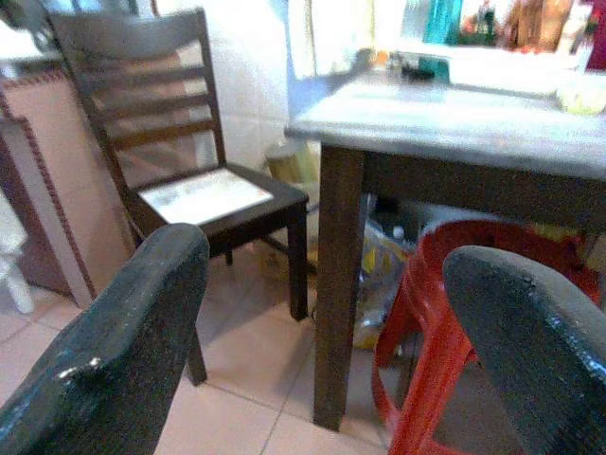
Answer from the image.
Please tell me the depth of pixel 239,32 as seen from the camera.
112 cm
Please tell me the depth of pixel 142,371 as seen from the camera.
6 cm
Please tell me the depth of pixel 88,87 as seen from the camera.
89 cm
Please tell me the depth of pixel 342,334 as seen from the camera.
68 cm
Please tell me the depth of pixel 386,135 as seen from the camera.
45 cm
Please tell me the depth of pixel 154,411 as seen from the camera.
7 cm
